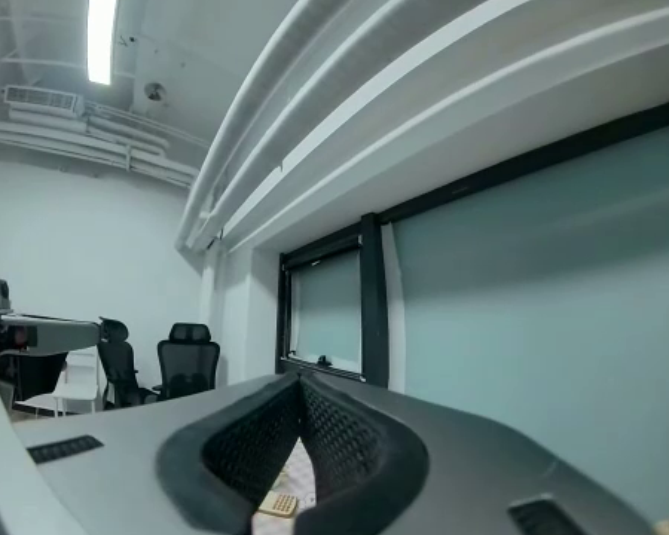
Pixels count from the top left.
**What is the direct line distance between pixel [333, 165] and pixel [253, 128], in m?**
1.425 m.

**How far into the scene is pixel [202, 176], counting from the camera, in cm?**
108.5 cm.

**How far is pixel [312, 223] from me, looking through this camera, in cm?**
129.6 cm.

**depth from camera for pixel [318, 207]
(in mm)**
1110 mm.

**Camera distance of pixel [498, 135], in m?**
0.619 m.

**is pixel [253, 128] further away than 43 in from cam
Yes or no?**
Yes.

